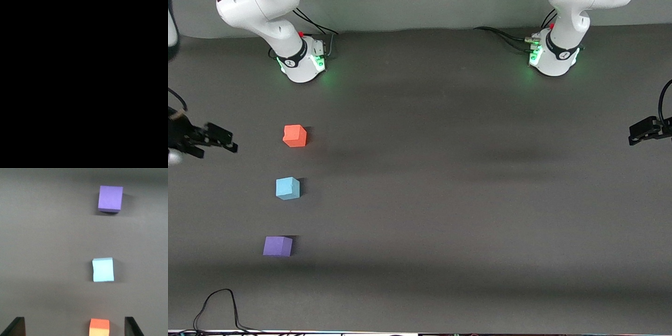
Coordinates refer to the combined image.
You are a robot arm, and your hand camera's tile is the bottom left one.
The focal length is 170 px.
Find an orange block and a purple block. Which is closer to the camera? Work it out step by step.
Orange block: pixel (99, 333), depth ≈ 53.1 cm
Purple block: pixel (110, 198), depth ≈ 47.2 cm
Depths: 47.2 < 53.1
Closer: purple block
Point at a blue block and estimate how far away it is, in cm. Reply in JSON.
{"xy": [103, 270], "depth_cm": 51.8}
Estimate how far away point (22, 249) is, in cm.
58.2
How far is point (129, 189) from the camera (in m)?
0.51
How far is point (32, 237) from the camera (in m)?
0.57
